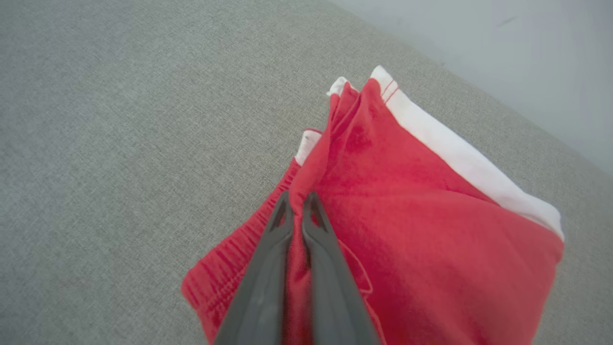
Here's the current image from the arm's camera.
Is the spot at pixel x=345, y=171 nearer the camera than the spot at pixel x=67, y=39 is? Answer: Yes
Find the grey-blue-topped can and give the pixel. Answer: No grey-blue-topped can visible
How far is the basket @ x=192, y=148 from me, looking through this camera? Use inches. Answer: Not in view
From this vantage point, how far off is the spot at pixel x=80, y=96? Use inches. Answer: Around 6.6 in
